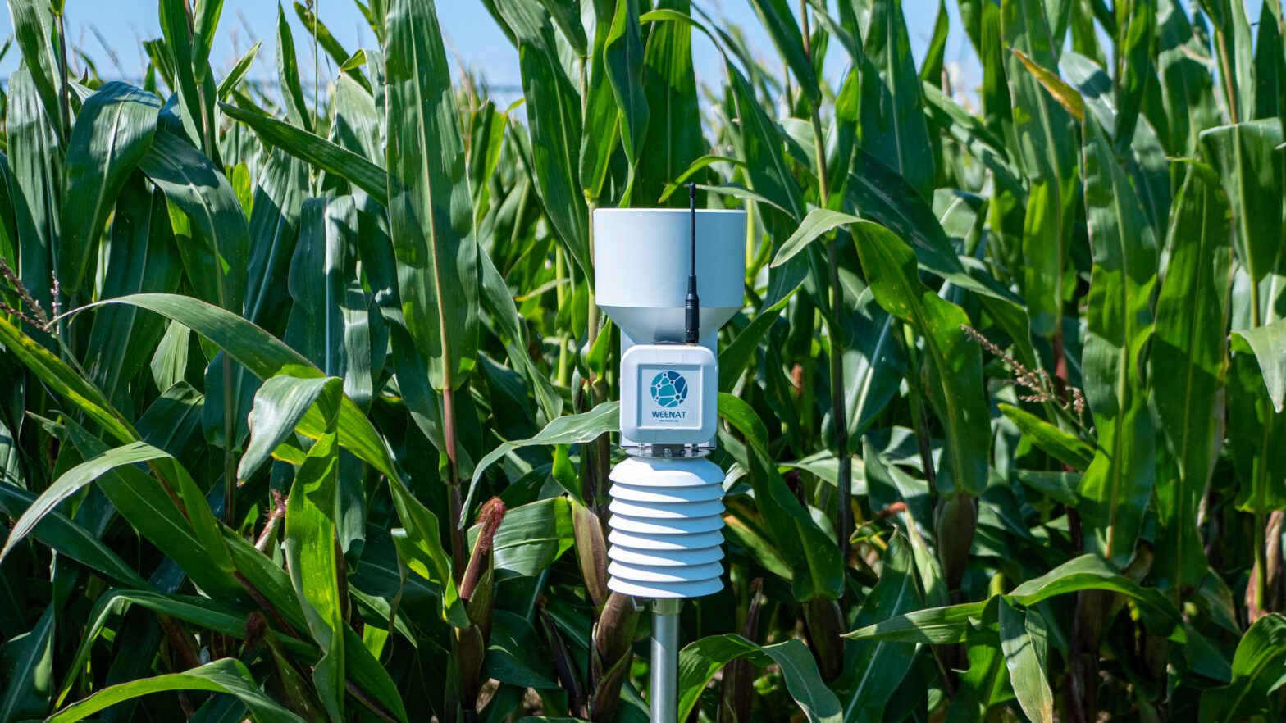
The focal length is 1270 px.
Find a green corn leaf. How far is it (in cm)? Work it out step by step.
Position in the image: (1118, 355)
Edges: (1087, 116), (1118, 564)
Span in the image = √((1118 − 1087)² + (564 − 116)²) = 449 px
Real span ≈ 61.3 cm
Distance = focal length × real span ÷ span in the image = 1270 × 61.3 ÷ 449 = 173.4 cm
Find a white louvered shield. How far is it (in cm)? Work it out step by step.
Position in the image: (667, 528)
Edges: (663, 597), (668, 460)
Span in the image = √((668 − 663)² + (597 − 460)²) = 137 px
Real span ≈ 14.5 cm
Distance = focal length × real span ÷ span in the image = 1270 × 14.5 ÷ 137 = 134.4 cm
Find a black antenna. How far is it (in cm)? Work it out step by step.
Position in the image: (692, 275)
Edges: (692, 183), (692, 343)
Span in the image = 343 − 183 = 160 px
Real span ≈ 17.0 cm
Distance = focal length × real span ÷ span in the image = 1270 × 17.0 ÷ 160 = 134.9 cm
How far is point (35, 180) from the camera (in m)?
1.710
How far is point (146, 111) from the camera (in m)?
1.629
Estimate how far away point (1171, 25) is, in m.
2.249
